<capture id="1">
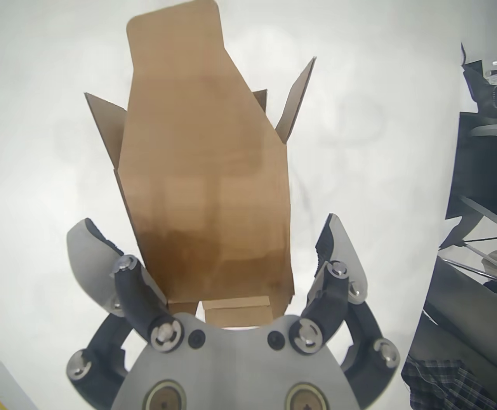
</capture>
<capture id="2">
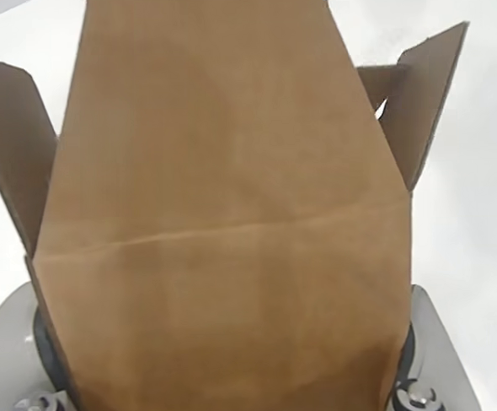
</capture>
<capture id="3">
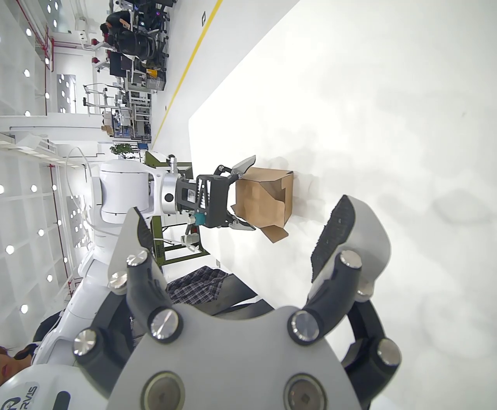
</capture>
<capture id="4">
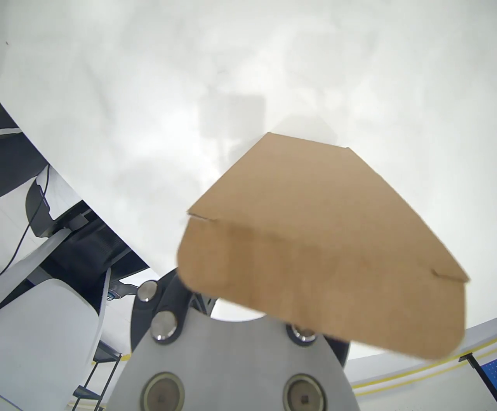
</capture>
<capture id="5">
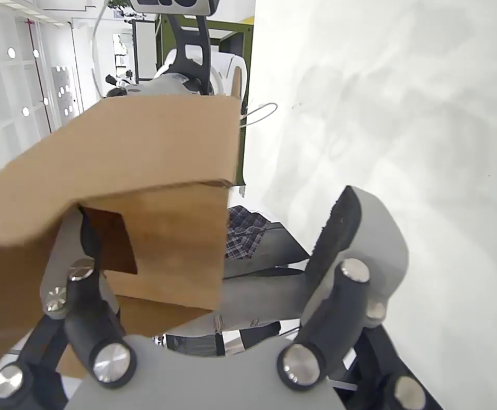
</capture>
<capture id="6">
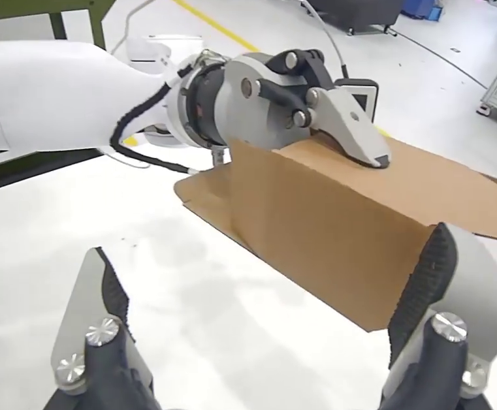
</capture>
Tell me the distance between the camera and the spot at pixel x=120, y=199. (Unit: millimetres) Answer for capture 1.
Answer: 162
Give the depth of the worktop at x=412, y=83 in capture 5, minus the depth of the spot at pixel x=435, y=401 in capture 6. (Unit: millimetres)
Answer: 214
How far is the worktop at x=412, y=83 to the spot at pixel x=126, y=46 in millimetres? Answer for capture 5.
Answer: 5589
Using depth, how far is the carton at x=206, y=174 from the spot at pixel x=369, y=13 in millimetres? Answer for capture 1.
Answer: 230
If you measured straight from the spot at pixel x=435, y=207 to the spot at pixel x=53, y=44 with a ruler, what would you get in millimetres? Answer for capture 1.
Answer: 426
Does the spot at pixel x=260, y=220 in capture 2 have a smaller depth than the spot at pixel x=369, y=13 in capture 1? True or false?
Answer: True.
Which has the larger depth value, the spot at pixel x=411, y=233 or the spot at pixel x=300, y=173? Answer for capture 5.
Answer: spot at pixel x=300, y=173
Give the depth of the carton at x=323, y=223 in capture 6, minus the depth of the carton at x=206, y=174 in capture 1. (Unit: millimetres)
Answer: 74
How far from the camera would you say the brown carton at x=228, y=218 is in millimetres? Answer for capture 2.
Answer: 77
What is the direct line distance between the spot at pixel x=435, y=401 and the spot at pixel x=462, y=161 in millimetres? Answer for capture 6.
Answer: 2309
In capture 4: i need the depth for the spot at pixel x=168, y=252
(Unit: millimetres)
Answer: 297
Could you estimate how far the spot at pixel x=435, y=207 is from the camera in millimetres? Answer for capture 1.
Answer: 220
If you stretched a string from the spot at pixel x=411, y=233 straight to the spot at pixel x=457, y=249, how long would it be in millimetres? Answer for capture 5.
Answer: 49
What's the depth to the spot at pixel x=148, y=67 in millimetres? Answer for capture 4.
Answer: 176
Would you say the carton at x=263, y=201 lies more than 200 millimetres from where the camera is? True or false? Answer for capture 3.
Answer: True.
